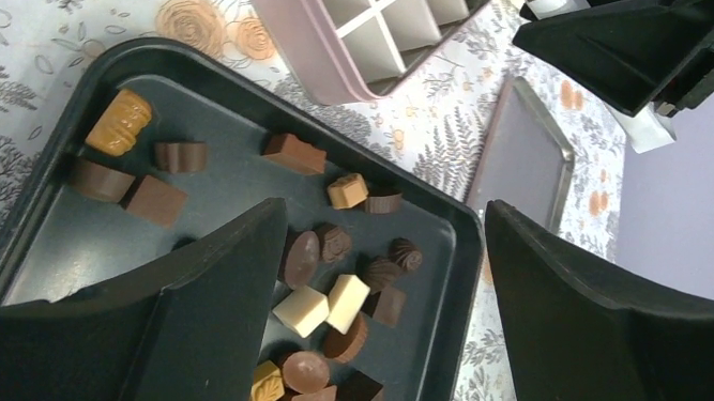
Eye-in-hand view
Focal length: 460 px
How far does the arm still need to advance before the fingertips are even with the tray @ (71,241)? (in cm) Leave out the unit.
2.4
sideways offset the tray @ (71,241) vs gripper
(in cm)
15.1 left
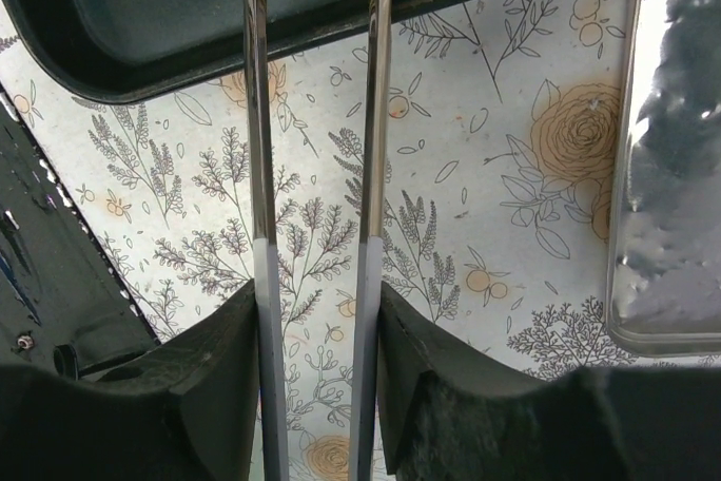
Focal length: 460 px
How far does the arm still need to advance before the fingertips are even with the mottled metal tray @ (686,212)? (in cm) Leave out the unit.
4.6
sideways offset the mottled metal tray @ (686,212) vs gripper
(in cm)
15.3 right
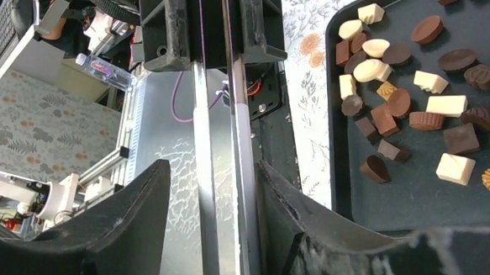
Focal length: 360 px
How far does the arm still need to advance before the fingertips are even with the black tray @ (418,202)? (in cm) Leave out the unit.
10.1
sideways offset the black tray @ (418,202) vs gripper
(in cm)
22.0 right
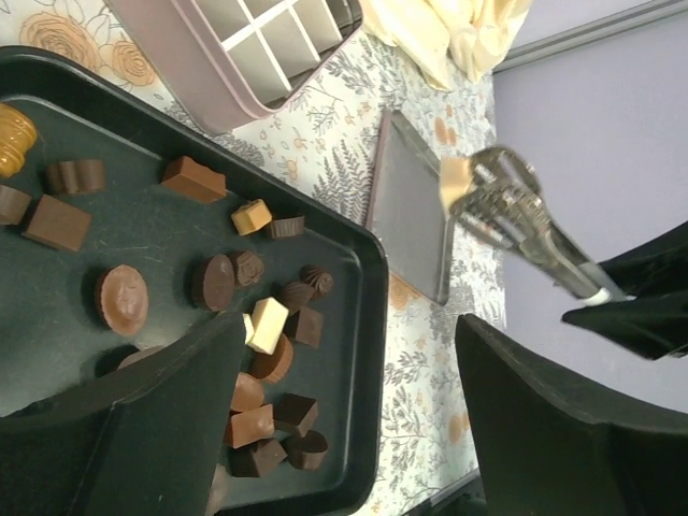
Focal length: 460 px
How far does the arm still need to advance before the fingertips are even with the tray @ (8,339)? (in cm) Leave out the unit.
2.8
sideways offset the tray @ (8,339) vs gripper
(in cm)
16.0 left
